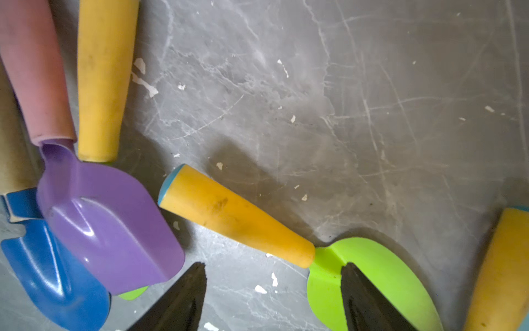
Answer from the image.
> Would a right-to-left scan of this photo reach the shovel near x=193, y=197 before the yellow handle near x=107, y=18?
yes
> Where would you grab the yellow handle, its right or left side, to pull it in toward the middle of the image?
right
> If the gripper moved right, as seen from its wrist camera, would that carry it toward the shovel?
no
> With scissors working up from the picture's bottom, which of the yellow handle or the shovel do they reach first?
the shovel
